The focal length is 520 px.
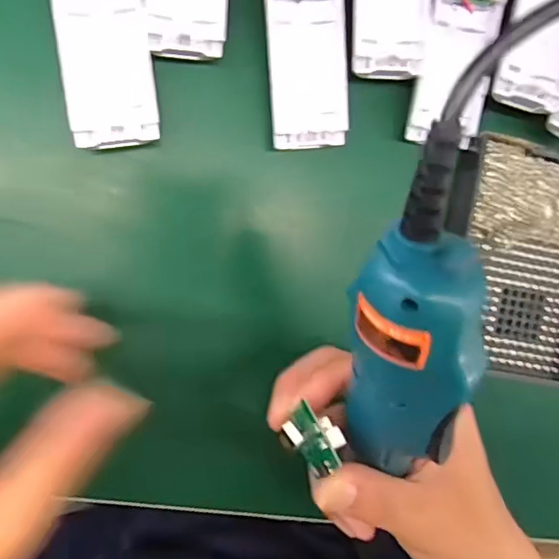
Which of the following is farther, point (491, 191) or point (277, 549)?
point (277, 549)

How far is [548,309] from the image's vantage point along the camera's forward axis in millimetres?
336

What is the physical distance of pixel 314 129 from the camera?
280 mm

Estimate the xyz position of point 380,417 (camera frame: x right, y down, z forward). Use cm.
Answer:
(3.7, 5.1, 20.8)

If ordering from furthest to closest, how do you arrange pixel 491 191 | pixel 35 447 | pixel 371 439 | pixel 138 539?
pixel 138 539 → pixel 491 191 → pixel 371 439 → pixel 35 447

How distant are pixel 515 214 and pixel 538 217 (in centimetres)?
1.5

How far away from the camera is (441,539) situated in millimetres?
243

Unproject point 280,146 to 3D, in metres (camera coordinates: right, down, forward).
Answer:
(0.000, -0.075, 0.282)

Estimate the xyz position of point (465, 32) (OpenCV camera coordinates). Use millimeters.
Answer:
(108, -146, 302)

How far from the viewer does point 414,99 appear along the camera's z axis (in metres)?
0.296

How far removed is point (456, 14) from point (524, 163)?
96 millimetres

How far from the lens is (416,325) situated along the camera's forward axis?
0.529ft

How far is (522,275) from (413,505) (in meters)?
0.162

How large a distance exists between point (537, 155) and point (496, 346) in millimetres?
116

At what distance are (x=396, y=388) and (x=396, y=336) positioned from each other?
33 mm

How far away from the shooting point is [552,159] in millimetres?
321

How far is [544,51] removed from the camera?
307 millimetres

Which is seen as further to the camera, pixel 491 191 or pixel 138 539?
pixel 138 539

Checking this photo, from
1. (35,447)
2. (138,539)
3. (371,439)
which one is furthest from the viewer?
(138,539)

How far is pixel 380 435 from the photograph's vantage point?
0.217 meters

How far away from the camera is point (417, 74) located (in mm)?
288

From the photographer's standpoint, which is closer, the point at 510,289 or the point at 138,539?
the point at 510,289
